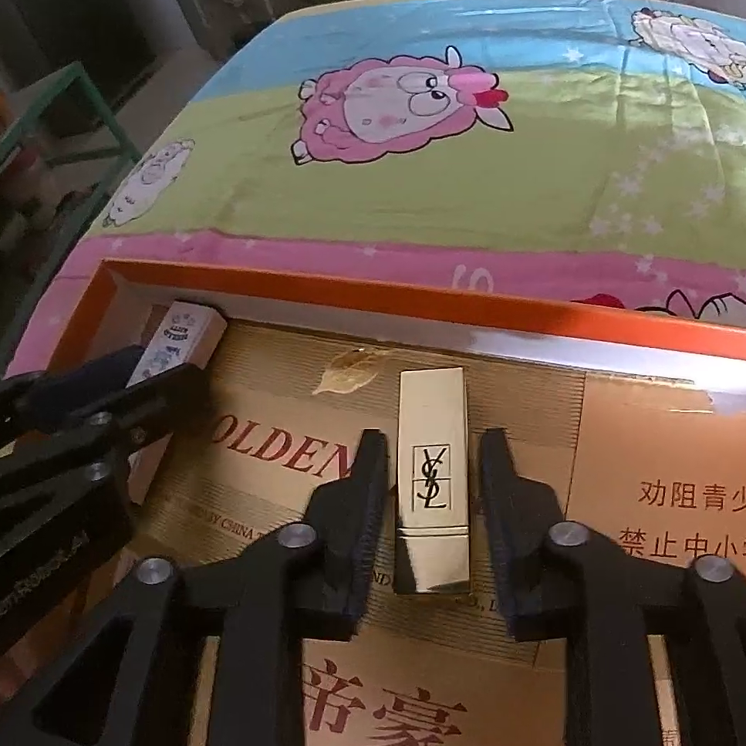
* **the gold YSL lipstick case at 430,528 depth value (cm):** 10
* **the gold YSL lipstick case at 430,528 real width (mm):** 17
